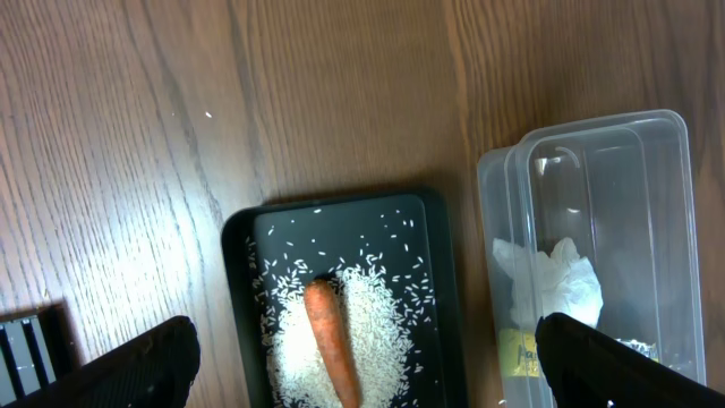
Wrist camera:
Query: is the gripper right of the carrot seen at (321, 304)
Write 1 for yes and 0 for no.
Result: 1
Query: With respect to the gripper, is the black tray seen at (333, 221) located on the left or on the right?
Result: left
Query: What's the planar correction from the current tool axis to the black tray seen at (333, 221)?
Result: left 28 mm and down 90 mm
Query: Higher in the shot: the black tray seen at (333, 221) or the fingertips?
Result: the black tray seen at (333, 221)
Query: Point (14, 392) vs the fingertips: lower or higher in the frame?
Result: lower
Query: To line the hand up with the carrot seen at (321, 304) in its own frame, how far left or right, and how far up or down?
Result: left 37 mm and down 145 mm
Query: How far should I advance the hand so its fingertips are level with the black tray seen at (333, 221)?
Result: 225 mm
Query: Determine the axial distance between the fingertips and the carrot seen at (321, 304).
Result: 177 mm
